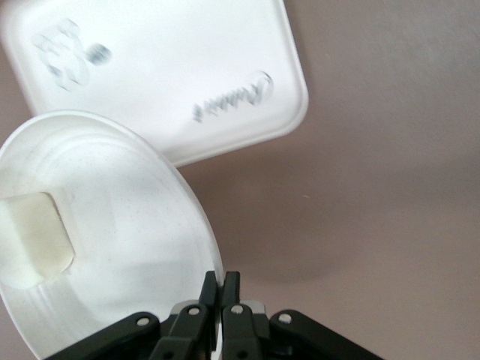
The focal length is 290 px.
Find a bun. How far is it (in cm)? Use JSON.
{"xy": [33, 240], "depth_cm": 16.6}
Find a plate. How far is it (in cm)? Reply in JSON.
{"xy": [135, 247], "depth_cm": 17.5}
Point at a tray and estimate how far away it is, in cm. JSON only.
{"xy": [187, 67], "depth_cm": 28.8}
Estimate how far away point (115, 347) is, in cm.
9.5
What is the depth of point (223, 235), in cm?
32.9
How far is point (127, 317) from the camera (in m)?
0.112
